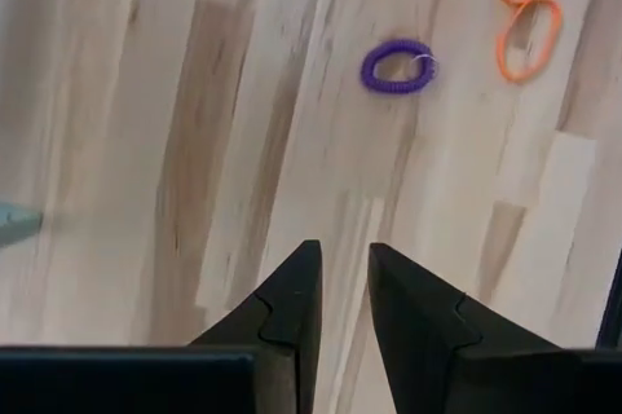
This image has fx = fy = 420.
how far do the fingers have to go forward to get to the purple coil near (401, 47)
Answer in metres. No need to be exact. 0.25
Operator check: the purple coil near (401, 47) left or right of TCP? right
